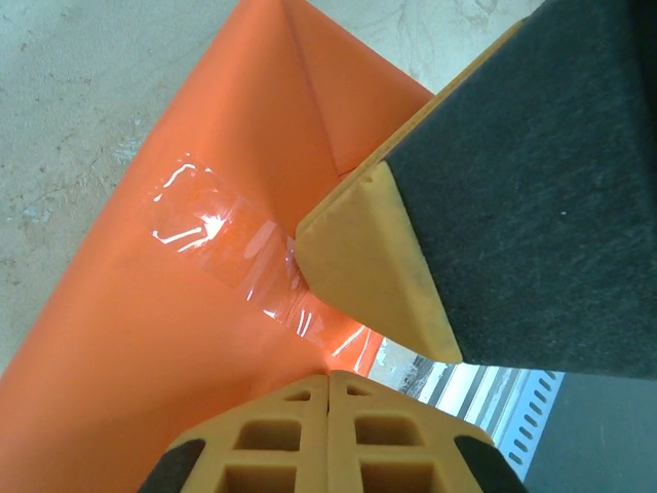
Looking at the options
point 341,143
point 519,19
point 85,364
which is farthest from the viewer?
point 519,19

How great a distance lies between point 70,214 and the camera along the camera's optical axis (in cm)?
20.4

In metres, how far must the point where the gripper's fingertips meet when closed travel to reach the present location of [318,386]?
0.013

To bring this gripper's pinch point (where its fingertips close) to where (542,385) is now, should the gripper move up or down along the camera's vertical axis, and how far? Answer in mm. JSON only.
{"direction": "down", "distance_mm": 86}

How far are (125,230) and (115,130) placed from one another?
0.537 feet

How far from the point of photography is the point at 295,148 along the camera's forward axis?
0.310 ft

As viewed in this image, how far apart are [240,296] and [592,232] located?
0.066 metres

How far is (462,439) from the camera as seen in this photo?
0.205 ft

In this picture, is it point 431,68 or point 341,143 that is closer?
point 341,143

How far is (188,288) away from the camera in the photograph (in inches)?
3.32

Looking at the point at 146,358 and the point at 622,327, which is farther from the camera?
the point at 146,358

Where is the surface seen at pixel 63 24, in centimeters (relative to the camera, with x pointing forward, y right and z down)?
(20.9, -13.8, -11.6)

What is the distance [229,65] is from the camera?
0.090m

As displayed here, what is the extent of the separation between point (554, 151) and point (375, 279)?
0.034 m

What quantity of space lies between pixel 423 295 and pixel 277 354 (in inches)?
1.65

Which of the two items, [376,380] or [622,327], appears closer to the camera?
[622,327]

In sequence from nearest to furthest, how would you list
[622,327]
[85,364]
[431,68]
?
[622,327] → [85,364] → [431,68]

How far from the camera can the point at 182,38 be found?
0.235m

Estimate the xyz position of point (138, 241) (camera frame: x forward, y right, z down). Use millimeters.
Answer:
(82, -38, 0)

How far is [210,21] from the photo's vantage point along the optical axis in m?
0.243

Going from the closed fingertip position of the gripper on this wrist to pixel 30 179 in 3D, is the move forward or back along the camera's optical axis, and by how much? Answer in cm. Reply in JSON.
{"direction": "forward", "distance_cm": 10.4}

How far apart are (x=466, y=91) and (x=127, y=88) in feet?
0.728

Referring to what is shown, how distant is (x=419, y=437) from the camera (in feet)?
0.216

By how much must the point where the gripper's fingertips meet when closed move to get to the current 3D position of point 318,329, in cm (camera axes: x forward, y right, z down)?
(0.2, -0.2, -1.4)

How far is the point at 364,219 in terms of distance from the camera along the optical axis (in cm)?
6.4

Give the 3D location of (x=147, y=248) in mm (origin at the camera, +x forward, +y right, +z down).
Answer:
(82, -37, 1)
